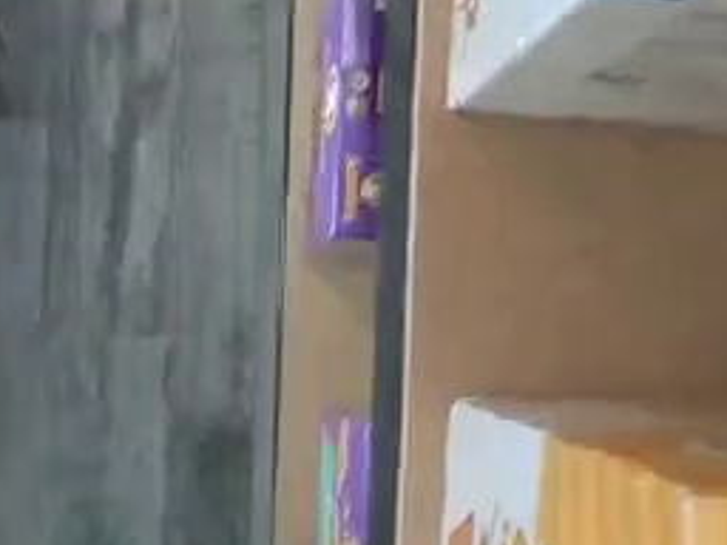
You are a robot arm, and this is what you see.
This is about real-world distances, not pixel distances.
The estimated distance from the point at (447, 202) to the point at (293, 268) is 65.8 cm.
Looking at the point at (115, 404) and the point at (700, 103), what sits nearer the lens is the point at (700, 103).
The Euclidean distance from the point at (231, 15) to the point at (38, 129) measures 13.3 cm.
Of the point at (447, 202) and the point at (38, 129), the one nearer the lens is the point at (447, 202).
